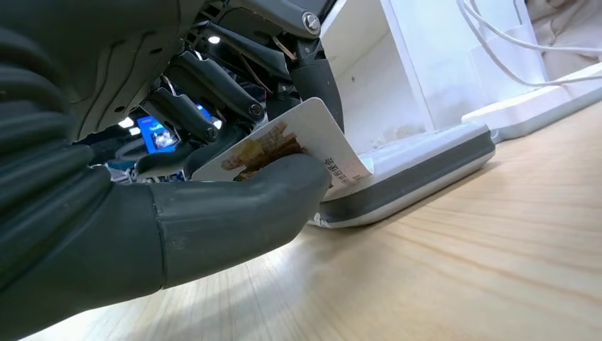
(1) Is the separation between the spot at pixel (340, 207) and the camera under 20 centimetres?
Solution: Yes
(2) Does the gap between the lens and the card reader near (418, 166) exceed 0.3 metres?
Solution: No
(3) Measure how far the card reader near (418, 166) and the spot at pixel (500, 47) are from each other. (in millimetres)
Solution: About 207 millimetres.
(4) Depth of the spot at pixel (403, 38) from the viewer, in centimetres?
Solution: Depth: 34.7 centimetres.
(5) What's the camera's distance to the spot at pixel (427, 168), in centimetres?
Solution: Looks like 16.4 centimetres.
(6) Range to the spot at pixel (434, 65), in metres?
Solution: It's 0.357 metres away.
